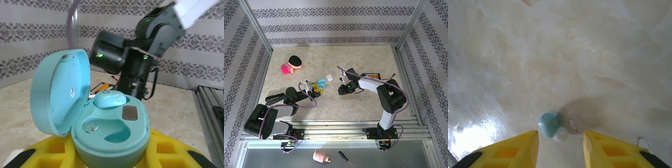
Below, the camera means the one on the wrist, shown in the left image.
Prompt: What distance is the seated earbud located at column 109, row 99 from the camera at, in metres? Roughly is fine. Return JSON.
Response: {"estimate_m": 0.09}

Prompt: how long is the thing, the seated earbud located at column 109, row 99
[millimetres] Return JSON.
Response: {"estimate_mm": 20}

